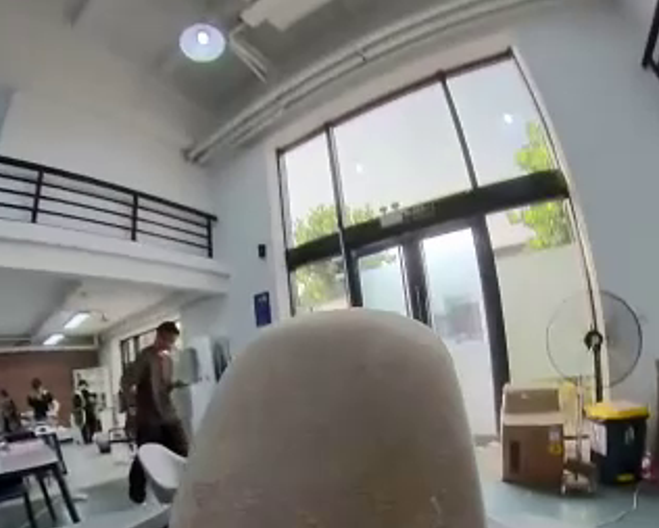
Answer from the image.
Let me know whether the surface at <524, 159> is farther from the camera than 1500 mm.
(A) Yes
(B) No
A

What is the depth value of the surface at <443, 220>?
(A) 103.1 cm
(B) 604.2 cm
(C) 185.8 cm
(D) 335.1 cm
D

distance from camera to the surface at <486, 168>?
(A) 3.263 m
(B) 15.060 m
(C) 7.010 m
A

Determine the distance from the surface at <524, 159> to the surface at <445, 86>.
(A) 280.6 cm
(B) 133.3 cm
B

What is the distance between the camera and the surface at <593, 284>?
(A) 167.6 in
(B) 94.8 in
B

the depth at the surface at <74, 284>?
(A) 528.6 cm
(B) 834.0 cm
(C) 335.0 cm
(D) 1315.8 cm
C

